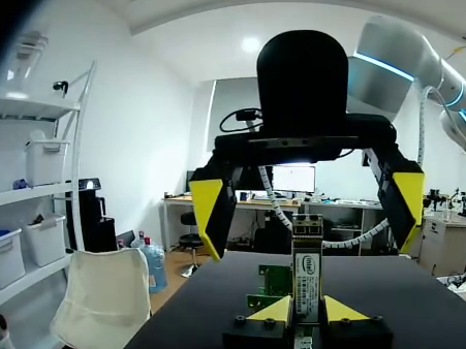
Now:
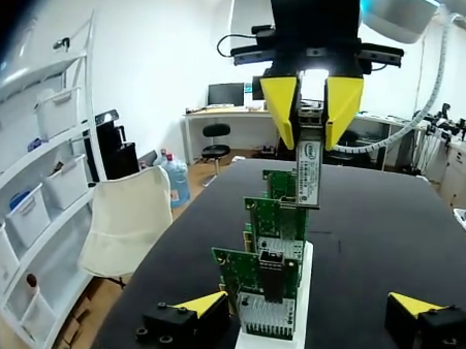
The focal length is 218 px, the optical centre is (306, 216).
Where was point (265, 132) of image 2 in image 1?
[242, 224]
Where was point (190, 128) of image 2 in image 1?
[168, 214]
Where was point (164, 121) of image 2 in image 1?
[143, 202]
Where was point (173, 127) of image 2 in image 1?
[151, 210]
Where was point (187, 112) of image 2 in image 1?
[166, 196]
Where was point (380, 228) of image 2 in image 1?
[375, 312]
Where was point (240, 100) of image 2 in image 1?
hidden
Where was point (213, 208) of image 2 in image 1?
[199, 300]
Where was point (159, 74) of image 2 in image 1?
[142, 152]
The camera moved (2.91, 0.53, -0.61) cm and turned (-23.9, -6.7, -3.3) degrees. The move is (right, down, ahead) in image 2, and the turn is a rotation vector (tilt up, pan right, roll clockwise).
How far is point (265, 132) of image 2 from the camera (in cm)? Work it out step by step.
In image 1: (242, 224)
Lens distortion: too large to triangulate
Estimated depth ≈ 294.5 cm
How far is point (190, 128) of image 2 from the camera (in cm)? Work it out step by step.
In image 1: (168, 214)
Lens distortion: too large to triangulate
Estimated depth ≈ 245.8 cm
